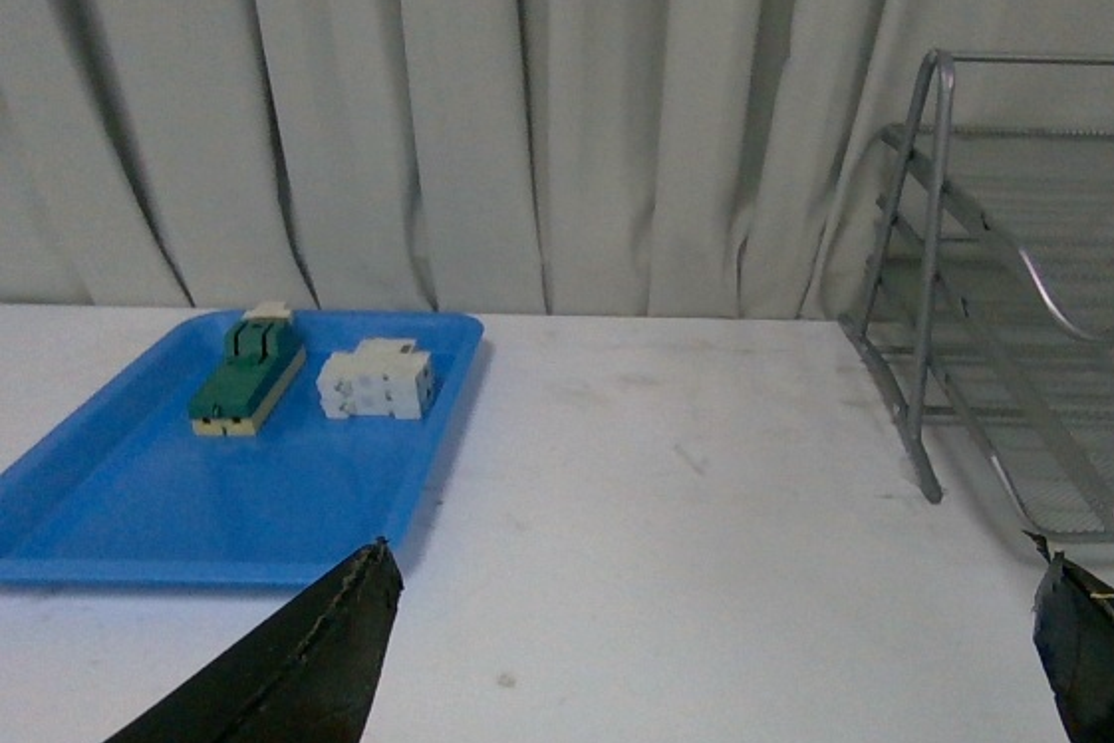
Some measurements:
1. Does the green block at pixel column 245, row 368 measure less than 3 inches from side to side?
A. Yes
B. No
A
2. How wide is the white block at pixel column 376, row 382, so I know how far to open the claw?
A. 2.3 inches
B. 4.6 inches
C. 1.6 inches
D. 3.2 inches
D
3. distance from the green block at pixel column 245, row 368 to the white block at pixel column 376, row 382?
A. 19.6 inches
B. 4.2 inches
C. 9.1 inches
B
4. Please determine how far apart the rack at pixel column 920, row 297 and the table at pixel column 656, row 495 are.
A. 5.5 inches
B. 8.8 inches
C. 14.0 inches
D. 22.3 inches
B
5. What's the depth to the rack at pixel column 920, row 297?
A. 6.2 inches
B. 21.2 inches
C. 11.4 inches
B
